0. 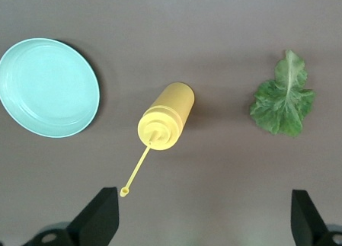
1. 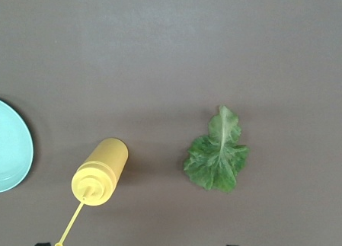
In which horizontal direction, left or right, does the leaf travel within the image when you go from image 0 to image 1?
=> left
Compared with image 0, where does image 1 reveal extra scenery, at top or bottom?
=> top
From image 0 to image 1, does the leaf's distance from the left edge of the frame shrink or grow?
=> shrink
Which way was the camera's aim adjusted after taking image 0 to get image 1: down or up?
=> up
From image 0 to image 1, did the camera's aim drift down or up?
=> up
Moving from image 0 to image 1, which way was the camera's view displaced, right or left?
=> right
